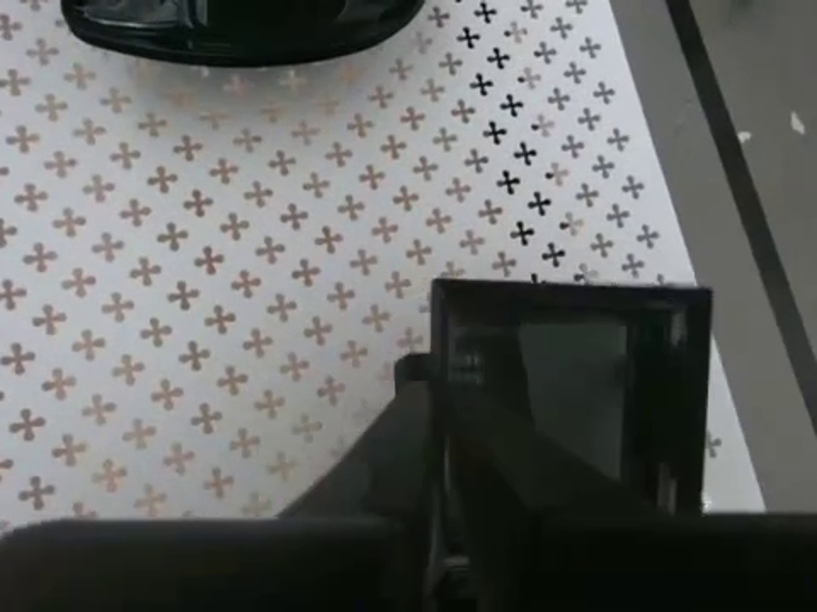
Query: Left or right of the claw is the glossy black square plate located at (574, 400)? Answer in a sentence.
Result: To reach the glossy black square plate located at (574, 400), the hand has to go right.
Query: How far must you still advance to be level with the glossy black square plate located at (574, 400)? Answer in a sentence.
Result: Projected onto the approach axis, the distance from the fingertips to the glossy black square plate located at (574, 400) comes to 0.5 centimeters.
